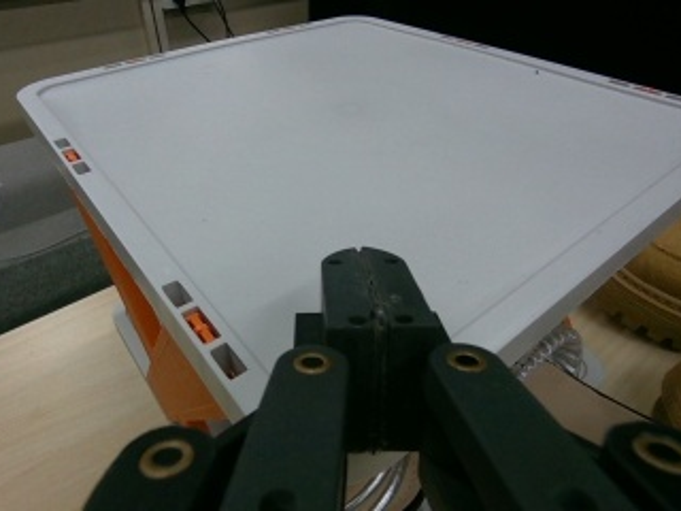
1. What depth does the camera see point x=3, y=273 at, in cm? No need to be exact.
130 cm.
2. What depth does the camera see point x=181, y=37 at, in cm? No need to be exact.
136 cm.
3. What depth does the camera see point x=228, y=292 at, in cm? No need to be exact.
11 cm.
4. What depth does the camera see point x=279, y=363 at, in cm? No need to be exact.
7 cm.
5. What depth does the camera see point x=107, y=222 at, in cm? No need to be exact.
13 cm.
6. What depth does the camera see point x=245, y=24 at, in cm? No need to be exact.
146 cm.
